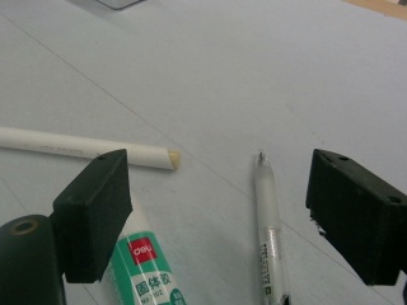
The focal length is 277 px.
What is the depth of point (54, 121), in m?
0.196
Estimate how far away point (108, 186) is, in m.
0.077
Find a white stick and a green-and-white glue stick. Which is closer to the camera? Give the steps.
White stick: pixel (65, 143), depth: about 17.0 cm
Green-and-white glue stick: pixel (144, 267), depth: about 11.1 cm
Comparison: 11.1 < 17.0
Answer: green-and-white glue stick
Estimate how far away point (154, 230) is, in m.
0.147
